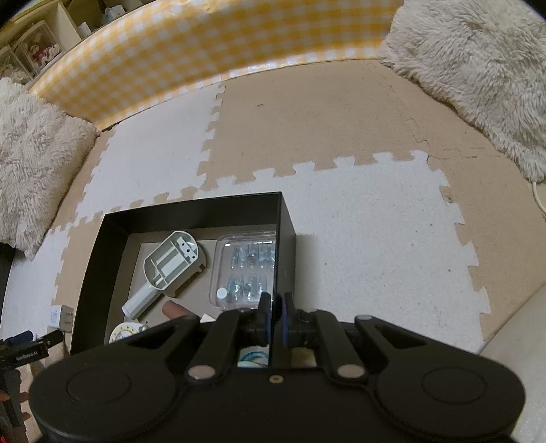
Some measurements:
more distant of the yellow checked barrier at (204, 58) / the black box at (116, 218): the yellow checked barrier
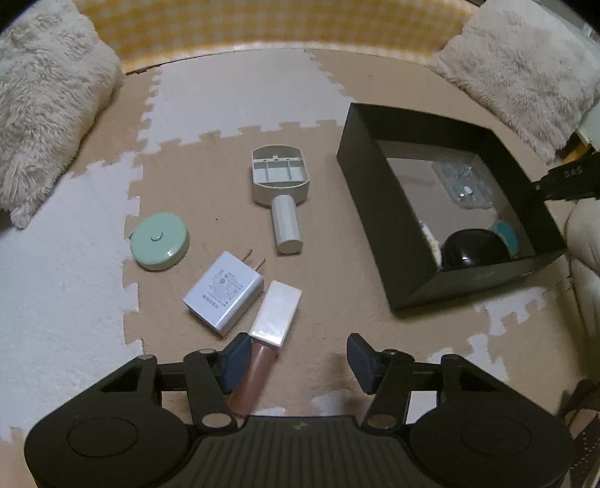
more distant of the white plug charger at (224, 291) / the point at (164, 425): the white plug charger at (224, 291)
